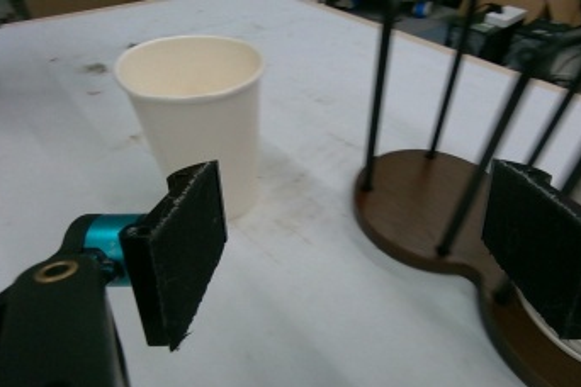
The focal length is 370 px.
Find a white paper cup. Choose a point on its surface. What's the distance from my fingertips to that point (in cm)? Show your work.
Where the fingertips would meet: at (353, 224), depth ~ 11.2 cm
White paper cup: at (187, 77), depth ~ 22.1 cm
Forward = object depth - fingertip depth = 22.1 - 11.2 = 10.9 cm
Right of the fingertips ~ -9.1 cm
Down from the fingertips ~ -8.2 cm
Straight-line distance = sqrt(forward**2 + right**2 + down**2) = sqrt(10.9**2 + (-9.1)**2 + (-8.2)**2) = 16.4 cm
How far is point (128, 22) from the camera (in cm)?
47.4
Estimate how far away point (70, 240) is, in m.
0.071
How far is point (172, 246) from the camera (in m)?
0.069
